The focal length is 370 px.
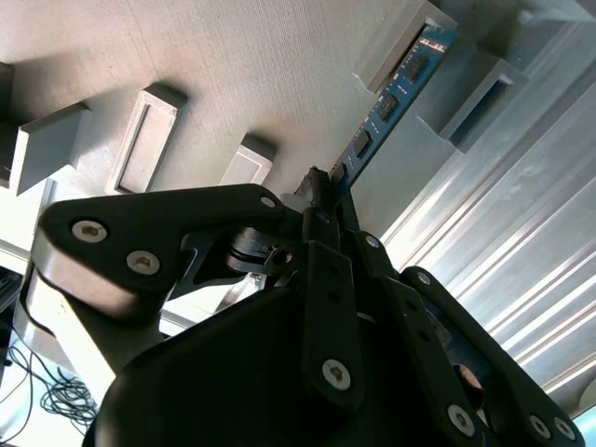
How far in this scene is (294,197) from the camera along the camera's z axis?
0.143m

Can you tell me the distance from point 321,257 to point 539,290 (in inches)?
7.61

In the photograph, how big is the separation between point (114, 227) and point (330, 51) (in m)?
0.117

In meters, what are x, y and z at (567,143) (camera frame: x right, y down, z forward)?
(0.132, -0.037, 0.177)

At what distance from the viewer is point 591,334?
9.47 inches

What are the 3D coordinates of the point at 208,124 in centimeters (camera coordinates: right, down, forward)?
(-4.2, -4.5, 17.3)

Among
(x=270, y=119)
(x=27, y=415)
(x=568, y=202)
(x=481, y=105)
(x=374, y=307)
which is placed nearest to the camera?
(x=374, y=307)

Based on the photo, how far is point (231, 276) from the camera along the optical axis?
0.115 m

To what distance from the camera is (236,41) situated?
15.4 cm

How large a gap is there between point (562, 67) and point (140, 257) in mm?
186

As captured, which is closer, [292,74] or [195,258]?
[195,258]

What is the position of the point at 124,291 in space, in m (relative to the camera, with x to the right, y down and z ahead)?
(-0.033, 0.013, 0.069)

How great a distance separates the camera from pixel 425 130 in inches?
6.74

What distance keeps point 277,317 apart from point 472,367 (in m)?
0.058

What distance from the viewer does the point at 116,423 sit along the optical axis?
0.166 ft

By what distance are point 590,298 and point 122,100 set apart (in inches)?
11.33

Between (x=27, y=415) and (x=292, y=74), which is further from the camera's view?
(x=27, y=415)

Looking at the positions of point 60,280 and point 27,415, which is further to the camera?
point 27,415

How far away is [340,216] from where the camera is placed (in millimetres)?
140

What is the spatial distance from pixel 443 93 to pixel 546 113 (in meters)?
0.053

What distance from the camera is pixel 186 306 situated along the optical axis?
0.245 meters

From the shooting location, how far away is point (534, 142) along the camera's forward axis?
17.7 centimetres

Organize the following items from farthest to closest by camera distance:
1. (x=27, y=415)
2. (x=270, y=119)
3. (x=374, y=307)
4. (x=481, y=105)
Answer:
(x=27, y=415) > (x=270, y=119) > (x=481, y=105) > (x=374, y=307)
